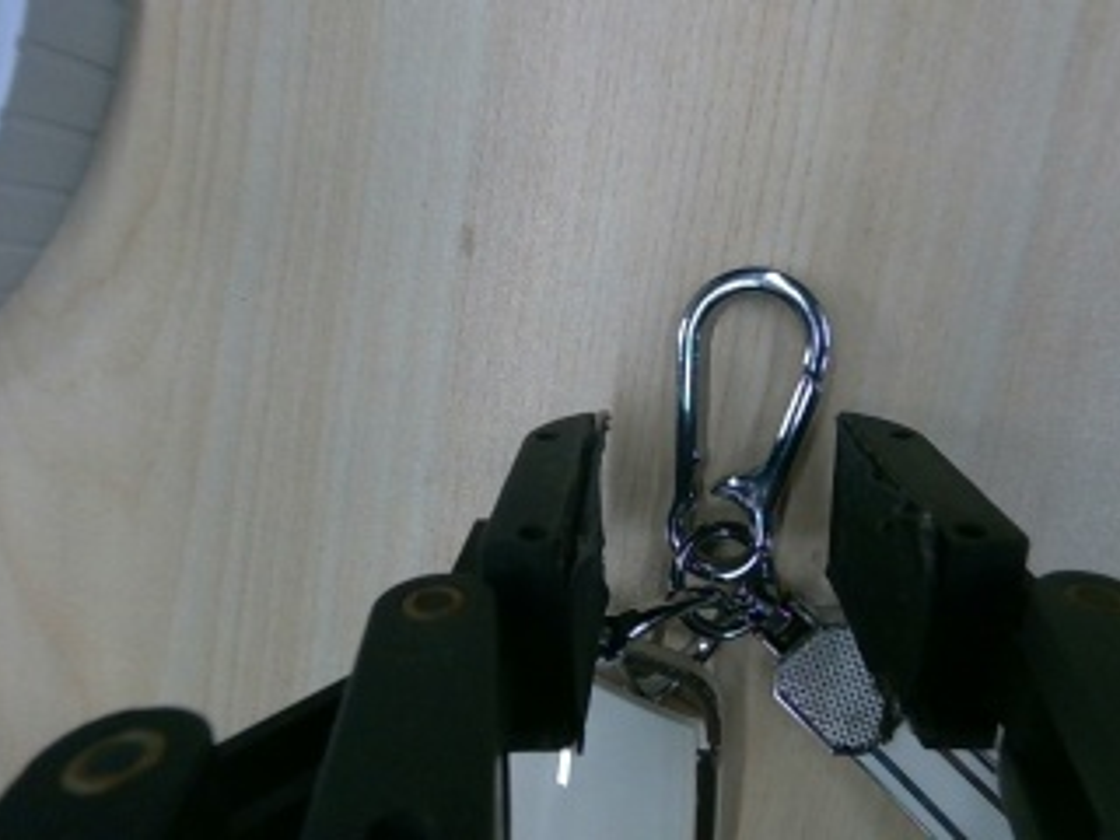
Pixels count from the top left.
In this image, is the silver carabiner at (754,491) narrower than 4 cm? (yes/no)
yes
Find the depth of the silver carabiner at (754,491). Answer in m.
about 0.10 m
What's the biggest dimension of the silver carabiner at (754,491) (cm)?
about 4 cm
